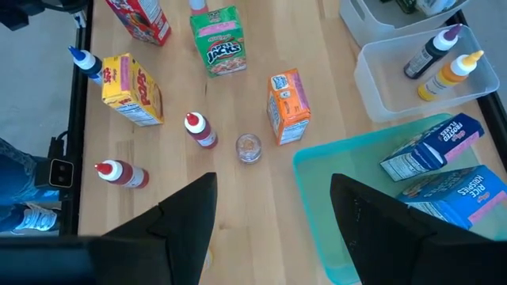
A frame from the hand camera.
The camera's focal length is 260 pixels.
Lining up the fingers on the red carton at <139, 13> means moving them 20.2 centimetres to the left and 10.6 centimetres up.
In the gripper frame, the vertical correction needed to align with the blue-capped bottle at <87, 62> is 3.0 centimetres up.
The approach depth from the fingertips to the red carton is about 38.5 centimetres.
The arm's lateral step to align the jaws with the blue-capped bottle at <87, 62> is 27.3 centimetres to the left.
